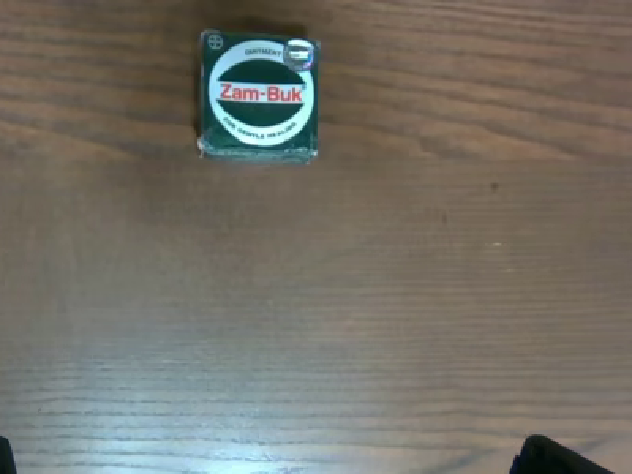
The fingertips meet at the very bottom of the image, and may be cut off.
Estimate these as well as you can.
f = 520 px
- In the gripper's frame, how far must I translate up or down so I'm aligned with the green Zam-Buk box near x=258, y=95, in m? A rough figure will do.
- up by 0.04 m
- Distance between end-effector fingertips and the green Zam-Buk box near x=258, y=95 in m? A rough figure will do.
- approximately 0.22 m
